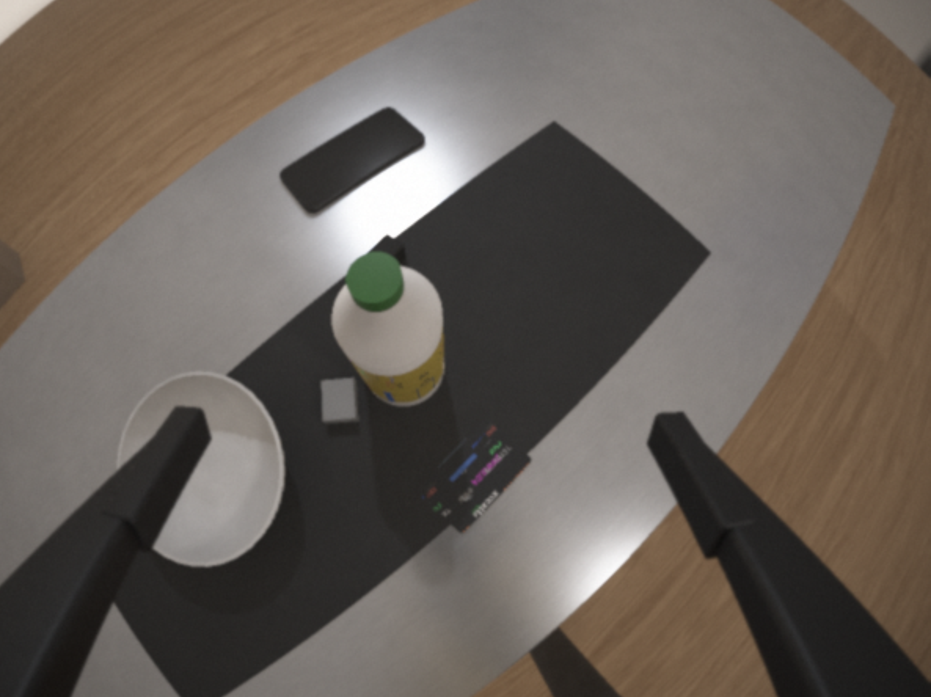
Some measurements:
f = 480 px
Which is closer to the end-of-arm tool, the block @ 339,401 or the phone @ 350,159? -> the block
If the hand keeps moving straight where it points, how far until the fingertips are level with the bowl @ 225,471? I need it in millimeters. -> approx. 200 mm
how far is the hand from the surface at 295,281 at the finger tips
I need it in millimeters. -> approx. 370 mm
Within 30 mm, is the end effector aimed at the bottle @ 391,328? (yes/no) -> no
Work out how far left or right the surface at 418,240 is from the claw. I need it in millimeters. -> 13 mm left
